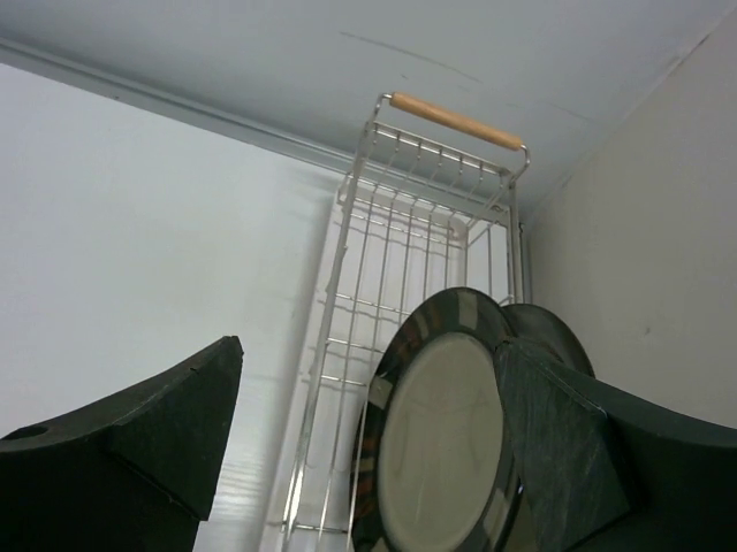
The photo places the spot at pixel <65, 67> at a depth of 543 mm.
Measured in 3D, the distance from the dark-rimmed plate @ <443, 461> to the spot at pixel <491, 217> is 423 mm.
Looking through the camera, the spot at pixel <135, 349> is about 426 mm away.
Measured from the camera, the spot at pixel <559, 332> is 299 mm away.
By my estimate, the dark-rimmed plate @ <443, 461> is 313 mm from the camera.
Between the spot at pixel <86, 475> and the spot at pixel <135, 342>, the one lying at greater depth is the spot at pixel <135, 342>.
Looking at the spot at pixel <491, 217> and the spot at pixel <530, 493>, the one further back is the spot at pixel <491, 217>.
